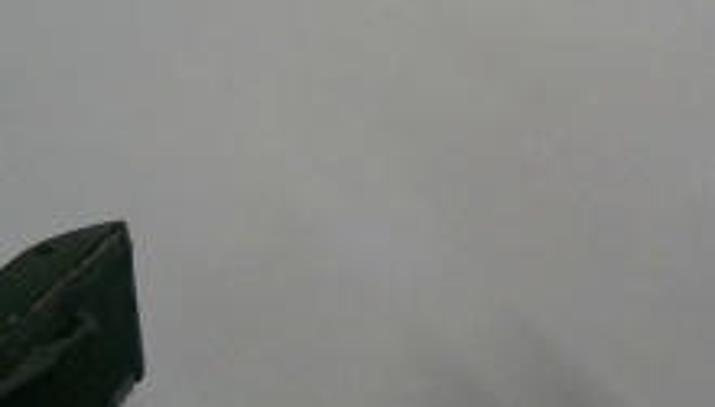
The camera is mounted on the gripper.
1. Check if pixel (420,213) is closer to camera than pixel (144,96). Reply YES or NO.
YES
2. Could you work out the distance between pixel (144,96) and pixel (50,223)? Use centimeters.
Approximately 4.1 cm.
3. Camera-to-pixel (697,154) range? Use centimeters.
16.1 cm, roughly.
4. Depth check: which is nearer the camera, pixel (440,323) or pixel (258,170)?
pixel (440,323)
